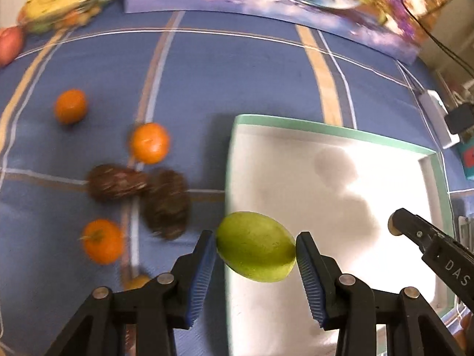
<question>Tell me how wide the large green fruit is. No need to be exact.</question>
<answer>5 centimetres wide.</answer>
